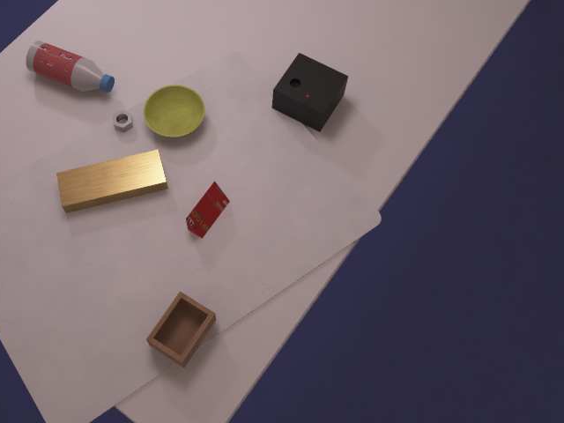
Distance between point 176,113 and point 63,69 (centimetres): 21.2
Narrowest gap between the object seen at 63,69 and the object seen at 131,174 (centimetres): 14.0
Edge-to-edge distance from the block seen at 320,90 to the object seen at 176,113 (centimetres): 12.0
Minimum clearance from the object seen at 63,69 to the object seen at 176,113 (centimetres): 7.5
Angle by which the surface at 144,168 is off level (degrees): 0
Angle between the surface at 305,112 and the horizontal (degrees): 90
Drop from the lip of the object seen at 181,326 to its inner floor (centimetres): 3.1
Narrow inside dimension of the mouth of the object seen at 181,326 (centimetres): 4.9
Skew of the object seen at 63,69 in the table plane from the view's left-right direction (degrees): 22
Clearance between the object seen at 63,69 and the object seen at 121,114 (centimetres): 4.4
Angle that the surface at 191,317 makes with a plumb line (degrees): 90
